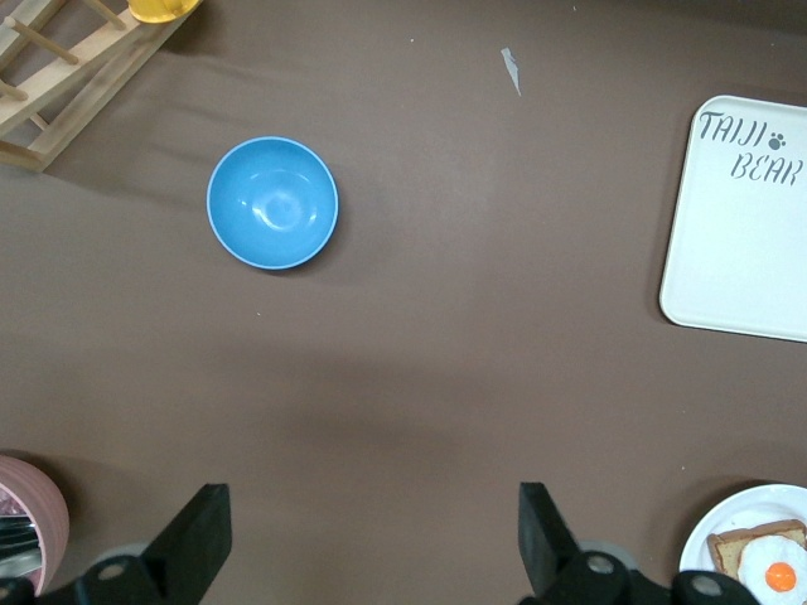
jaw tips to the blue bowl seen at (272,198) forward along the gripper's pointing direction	38.7 cm
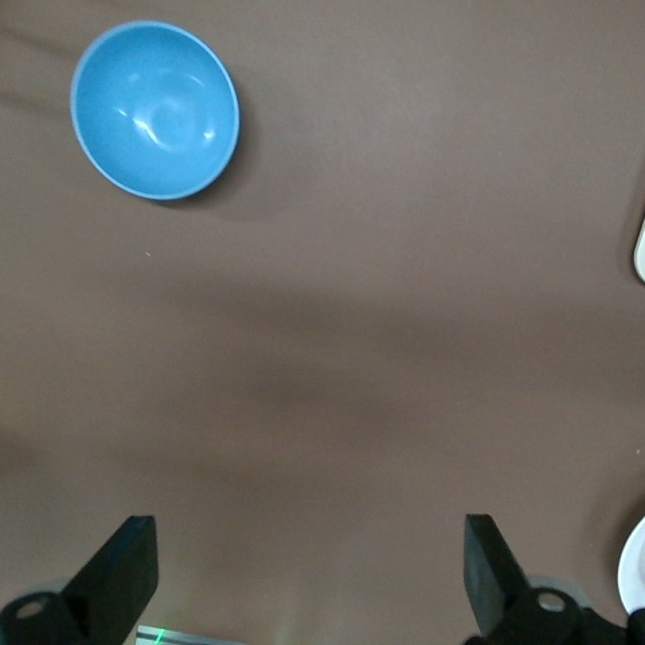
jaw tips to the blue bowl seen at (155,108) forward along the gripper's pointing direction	30.8 cm
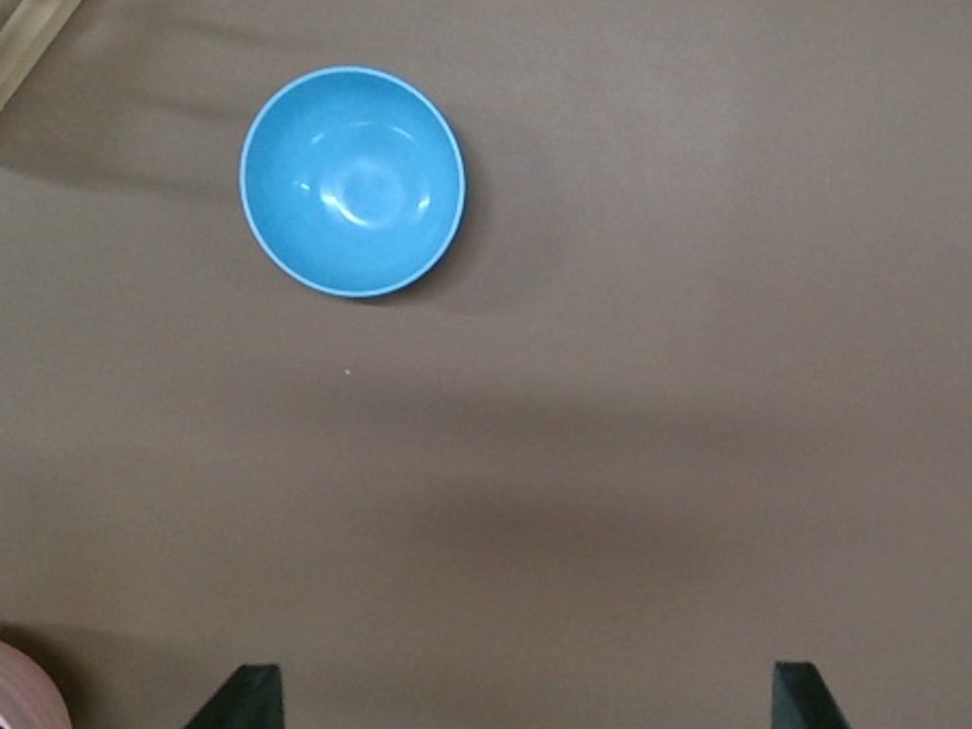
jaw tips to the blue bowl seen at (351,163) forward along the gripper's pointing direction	37.7 cm
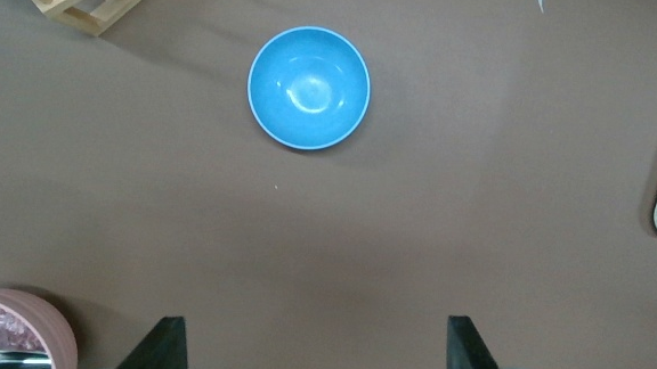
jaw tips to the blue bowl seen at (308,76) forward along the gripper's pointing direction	37.0 cm
